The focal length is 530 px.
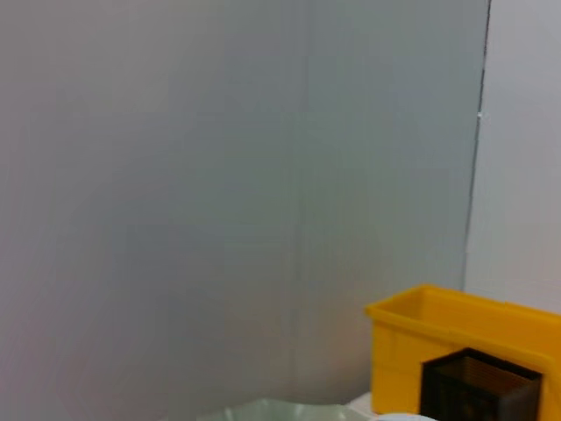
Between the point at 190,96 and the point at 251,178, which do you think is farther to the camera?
the point at 251,178

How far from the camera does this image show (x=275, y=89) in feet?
1.667

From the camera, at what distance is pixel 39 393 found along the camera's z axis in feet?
1.237

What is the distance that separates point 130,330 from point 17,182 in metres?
0.144

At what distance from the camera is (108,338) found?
1.349 feet

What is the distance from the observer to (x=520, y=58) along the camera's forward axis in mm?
793

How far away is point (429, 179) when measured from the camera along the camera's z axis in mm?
751

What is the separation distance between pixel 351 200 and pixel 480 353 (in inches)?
8.57

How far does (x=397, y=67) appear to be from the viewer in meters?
0.657

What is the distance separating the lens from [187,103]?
43.7 centimetres

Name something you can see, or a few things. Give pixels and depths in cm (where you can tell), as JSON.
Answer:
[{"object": "bin", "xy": [456, 346], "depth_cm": 50.5}, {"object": "holder", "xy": [478, 386]}]

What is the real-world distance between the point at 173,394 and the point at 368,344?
300 mm

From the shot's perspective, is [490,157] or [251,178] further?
[490,157]

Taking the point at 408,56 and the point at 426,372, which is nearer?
the point at 426,372

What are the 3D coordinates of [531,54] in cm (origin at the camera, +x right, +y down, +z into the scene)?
(37.3, -22.9, 78.3)

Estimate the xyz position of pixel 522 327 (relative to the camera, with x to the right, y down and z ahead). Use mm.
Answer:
(268, 125, 583)

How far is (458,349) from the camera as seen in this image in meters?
0.504

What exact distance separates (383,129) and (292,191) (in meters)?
0.176
